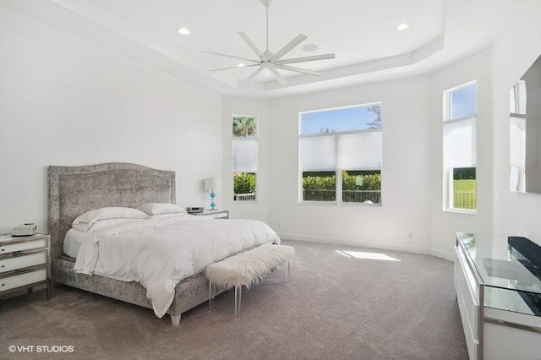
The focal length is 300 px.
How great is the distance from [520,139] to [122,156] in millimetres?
4877

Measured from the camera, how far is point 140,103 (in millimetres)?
4914

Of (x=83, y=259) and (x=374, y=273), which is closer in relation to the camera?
(x=83, y=259)

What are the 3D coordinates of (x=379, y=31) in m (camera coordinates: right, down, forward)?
(1.50, -2.05, 4.21)

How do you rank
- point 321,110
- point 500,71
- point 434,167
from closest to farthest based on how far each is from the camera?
point 500,71 → point 434,167 → point 321,110

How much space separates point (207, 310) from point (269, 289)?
0.83 m

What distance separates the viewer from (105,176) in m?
4.29

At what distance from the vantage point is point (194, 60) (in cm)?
509

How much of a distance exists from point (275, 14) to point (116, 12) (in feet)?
6.27

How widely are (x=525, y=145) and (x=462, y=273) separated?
1.25 metres

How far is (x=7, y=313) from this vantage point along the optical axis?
9.73ft

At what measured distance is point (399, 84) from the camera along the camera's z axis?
5578mm

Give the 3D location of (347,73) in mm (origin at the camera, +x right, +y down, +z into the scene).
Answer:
(1397, -1916, 5500)

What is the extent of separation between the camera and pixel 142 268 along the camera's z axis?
2.84 meters

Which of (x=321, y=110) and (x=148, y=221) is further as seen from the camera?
(x=321, y=110)

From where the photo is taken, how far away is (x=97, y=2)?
341cm

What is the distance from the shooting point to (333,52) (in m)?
4.89

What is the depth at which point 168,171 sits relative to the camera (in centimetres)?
529

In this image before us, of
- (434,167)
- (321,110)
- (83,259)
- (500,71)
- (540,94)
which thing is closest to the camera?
(540,94)

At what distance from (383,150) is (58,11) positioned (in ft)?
17.1

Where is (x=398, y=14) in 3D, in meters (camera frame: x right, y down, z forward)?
(1.58, -2.04, 3.77)

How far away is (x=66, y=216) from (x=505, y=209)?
17.6ft
